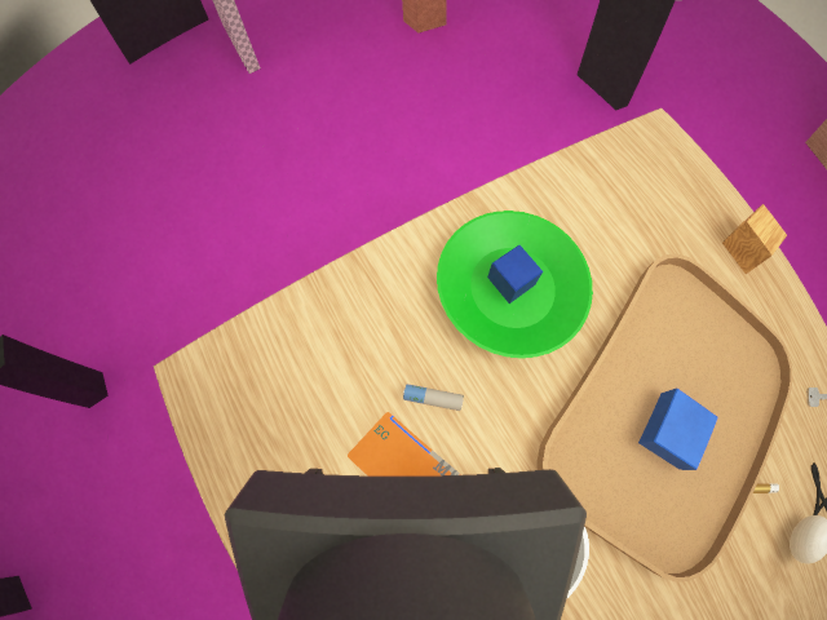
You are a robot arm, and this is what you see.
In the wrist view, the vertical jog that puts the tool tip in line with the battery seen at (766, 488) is 134 millimetres down.
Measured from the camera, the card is 337 millimetres away.
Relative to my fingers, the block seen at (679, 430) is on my right.
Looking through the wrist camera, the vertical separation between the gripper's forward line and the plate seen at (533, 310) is 44 millimetres up.
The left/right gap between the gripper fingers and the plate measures 119 millimetres right.
